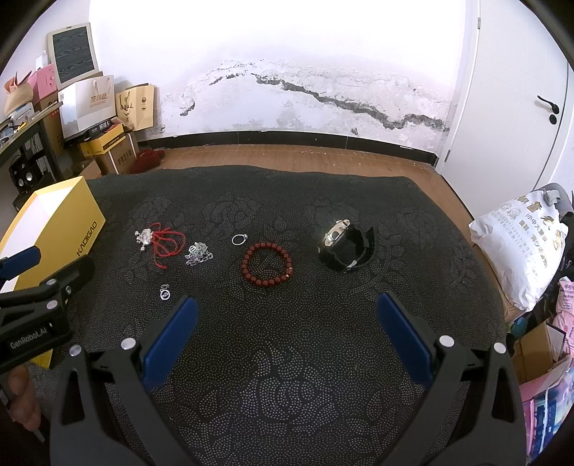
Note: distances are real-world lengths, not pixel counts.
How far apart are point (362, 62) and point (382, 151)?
0.702 metres

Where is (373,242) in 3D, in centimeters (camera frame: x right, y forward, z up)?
(11.6, 28.6, -0.9)

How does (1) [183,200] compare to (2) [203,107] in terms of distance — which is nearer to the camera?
(1) [183,200]

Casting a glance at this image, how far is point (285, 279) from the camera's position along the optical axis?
26.1cm

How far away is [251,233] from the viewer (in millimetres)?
314

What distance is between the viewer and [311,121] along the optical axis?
4.550 ft

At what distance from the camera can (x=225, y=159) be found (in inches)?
53.41

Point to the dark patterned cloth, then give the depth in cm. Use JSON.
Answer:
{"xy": [287, 376], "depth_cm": 18.7}

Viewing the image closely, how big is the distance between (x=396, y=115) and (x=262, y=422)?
5.726 feet

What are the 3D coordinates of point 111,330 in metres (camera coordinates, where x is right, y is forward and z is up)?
(-0.223, 0.191, -0.120)

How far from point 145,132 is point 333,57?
1.521 metres

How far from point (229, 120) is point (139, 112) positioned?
0.693m

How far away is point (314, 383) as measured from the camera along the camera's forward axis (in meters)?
0.182

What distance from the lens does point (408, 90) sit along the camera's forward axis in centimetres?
113.2

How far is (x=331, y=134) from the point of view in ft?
4.740

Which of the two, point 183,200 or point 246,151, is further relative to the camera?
point 246,151

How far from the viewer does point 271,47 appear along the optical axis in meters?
1.002

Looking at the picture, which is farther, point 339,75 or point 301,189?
point 339,75
